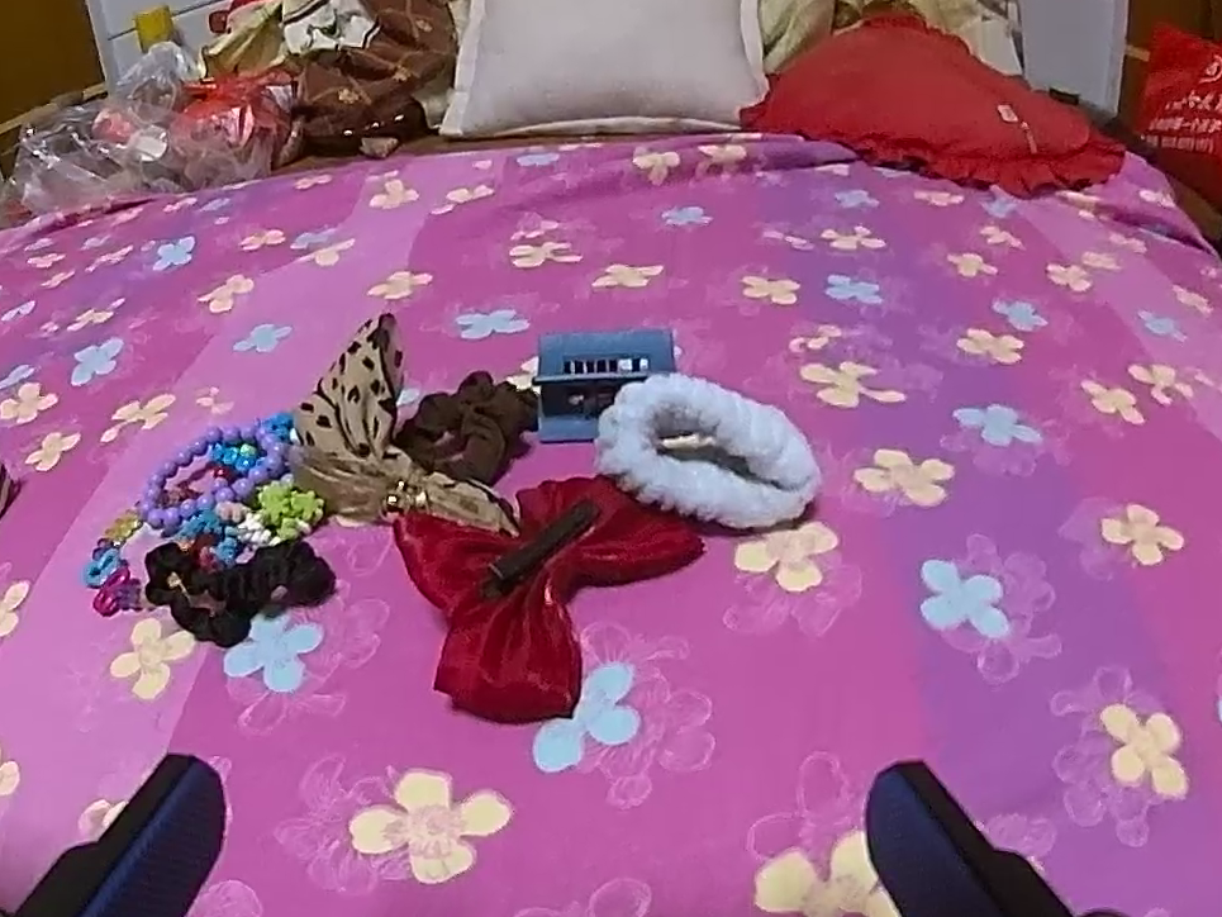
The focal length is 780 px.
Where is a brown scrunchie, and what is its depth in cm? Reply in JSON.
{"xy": [464, 433], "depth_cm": 32.5}
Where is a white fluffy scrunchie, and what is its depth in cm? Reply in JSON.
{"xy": [746, 467], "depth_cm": 28.2}
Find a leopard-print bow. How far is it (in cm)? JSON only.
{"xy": [345, 427], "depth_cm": 30.5}
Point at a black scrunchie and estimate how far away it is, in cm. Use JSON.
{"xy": [210, 604], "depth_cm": 27.2}
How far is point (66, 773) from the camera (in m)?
0.233
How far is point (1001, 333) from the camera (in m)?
0.382
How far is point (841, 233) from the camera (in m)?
0.491
